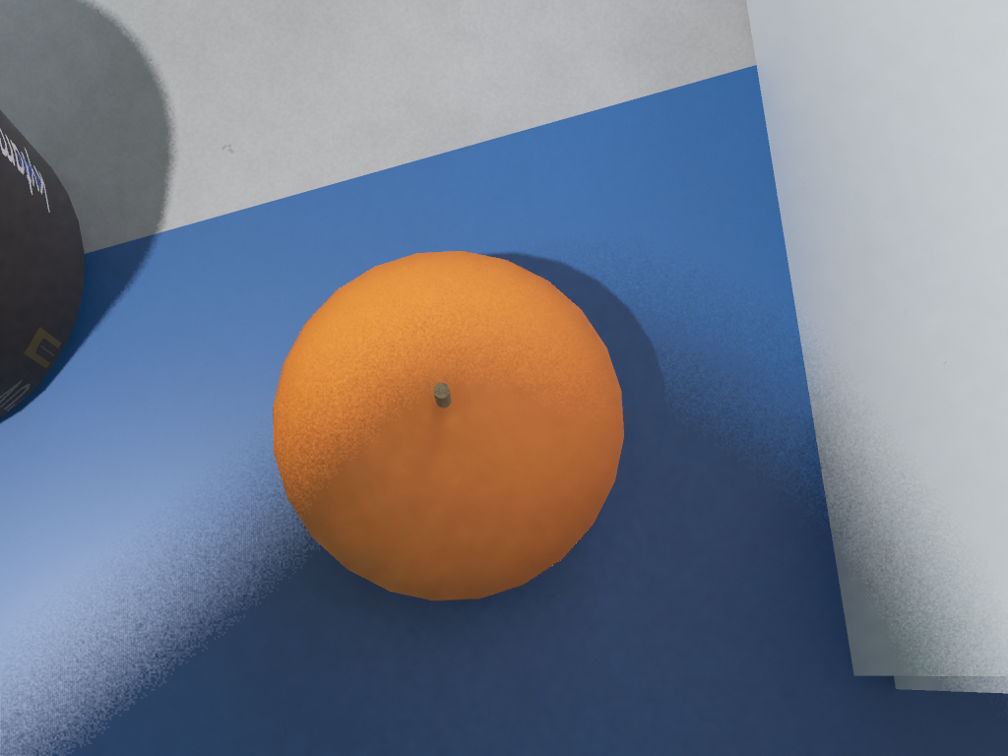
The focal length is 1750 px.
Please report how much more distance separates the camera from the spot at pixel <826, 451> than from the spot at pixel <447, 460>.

~4.9 cm

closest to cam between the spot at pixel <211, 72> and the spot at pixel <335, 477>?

The spot at pixel <335, 477>

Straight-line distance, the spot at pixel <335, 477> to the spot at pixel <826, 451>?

~9.9 cm

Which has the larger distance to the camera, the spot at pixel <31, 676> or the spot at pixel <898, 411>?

The spot at pixel <31, 676>

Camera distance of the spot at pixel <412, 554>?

~29.1 cm

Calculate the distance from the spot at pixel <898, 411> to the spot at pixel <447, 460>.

~7.2 cm

